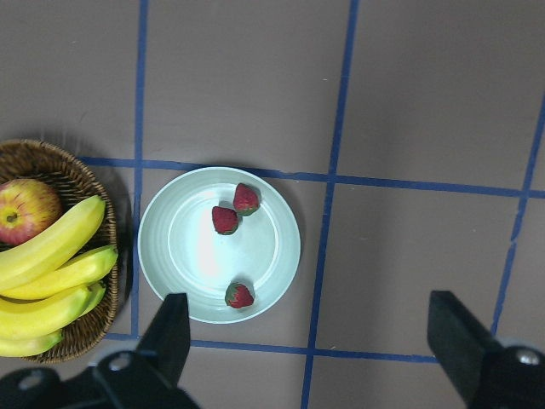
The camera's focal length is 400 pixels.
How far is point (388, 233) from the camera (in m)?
0.502
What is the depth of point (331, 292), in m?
0.519
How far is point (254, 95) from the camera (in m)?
0.471
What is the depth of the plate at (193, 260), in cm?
48.1
